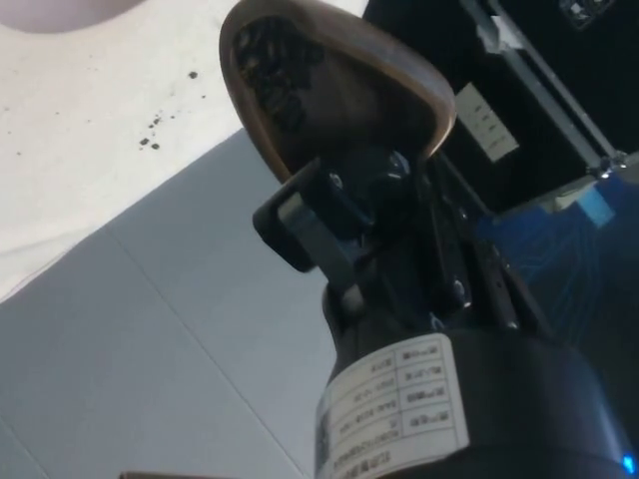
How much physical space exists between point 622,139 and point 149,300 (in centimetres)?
156.8

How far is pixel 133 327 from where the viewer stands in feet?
4.327

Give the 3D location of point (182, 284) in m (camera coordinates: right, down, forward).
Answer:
(-0.308, 0.077, 1.347)

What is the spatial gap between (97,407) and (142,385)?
0.324 feet

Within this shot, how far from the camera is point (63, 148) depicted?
0.500 meters

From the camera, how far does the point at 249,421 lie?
1.360m

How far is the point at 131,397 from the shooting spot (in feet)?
4.293

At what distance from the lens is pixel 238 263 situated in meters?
1.378

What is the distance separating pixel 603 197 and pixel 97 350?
2.603m

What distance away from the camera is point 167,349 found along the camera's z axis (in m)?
1.331

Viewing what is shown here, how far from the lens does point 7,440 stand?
1.243m

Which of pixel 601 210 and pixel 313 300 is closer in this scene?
pixel 313 300

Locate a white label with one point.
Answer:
(399, 403)

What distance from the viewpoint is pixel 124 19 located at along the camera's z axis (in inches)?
15.78

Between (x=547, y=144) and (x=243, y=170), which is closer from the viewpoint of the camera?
(x=243, y=170)

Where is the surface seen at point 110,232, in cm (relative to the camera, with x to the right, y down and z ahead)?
(-45.6, -3.9, 132.0)

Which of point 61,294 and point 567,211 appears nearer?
point 61,294

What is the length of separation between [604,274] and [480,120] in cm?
109.9
